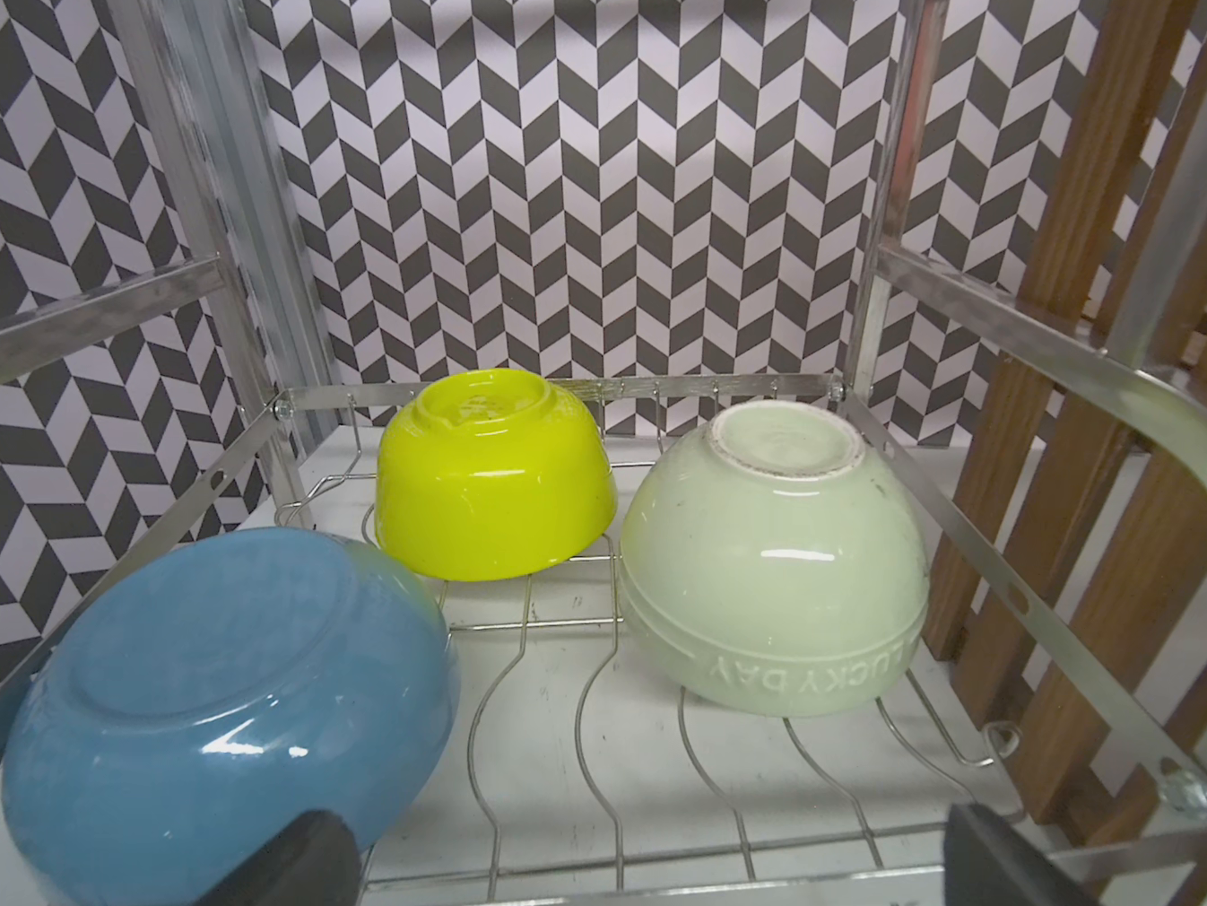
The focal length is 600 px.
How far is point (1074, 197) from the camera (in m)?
0.19
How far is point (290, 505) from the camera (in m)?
0.37
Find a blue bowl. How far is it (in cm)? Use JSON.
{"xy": [223, 706], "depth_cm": 15.4}
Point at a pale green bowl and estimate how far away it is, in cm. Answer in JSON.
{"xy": [774, 558], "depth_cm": 19.1}
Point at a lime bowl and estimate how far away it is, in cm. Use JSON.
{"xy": [490, 483], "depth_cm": 25.3}
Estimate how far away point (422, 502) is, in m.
0.27
